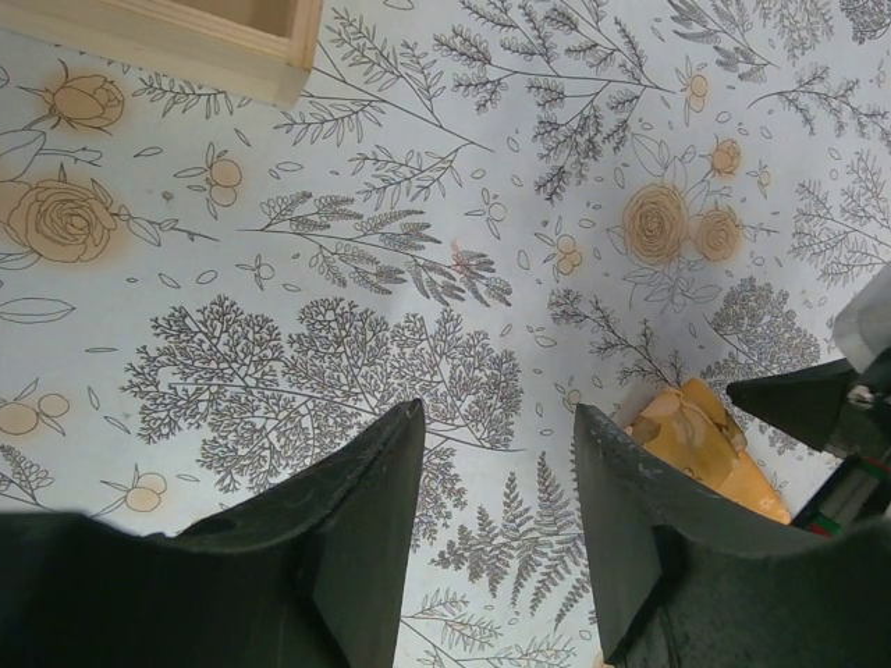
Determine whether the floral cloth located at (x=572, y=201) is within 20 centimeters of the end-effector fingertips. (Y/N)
Y.
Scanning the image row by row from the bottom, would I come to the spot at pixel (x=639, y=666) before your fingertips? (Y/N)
Y.
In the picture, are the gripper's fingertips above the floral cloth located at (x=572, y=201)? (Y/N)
N.
